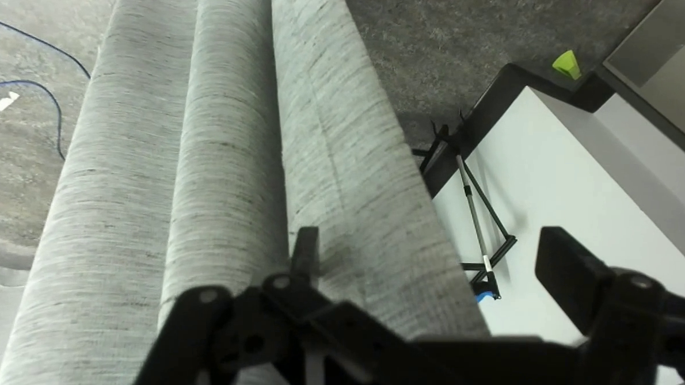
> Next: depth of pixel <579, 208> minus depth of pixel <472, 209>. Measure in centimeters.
-41
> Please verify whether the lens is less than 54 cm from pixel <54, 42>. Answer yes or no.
No.
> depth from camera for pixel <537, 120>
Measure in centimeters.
154
